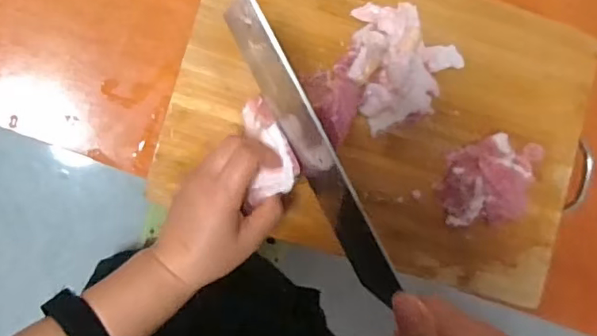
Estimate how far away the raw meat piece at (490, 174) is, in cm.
50.9
